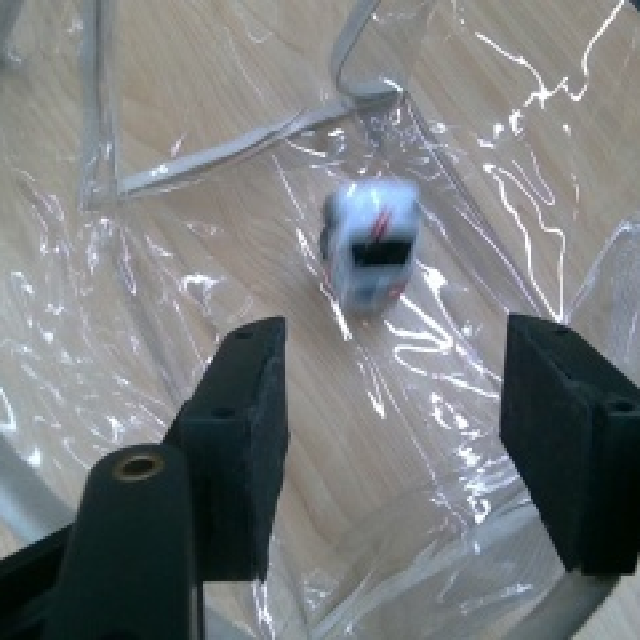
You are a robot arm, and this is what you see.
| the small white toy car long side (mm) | 68 |
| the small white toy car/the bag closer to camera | small white toy car |
